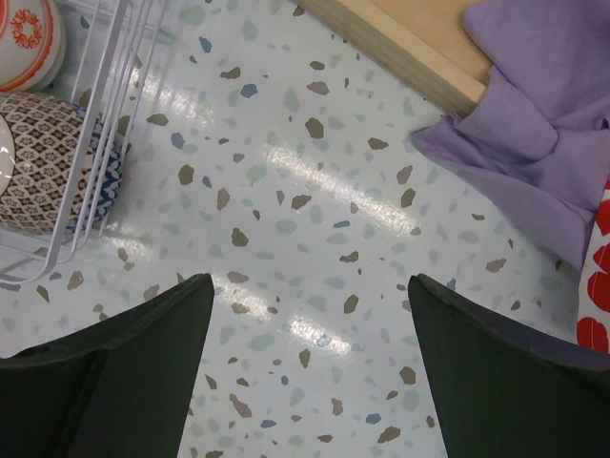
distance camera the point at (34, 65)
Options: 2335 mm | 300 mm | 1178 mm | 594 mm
300 mm
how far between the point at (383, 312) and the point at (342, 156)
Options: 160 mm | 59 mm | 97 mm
160 mm
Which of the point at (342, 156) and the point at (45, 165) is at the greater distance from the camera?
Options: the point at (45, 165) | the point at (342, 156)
the point at (342, 156)
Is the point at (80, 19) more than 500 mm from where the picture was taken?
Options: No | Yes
No
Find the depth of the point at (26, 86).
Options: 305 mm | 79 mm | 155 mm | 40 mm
305 mm
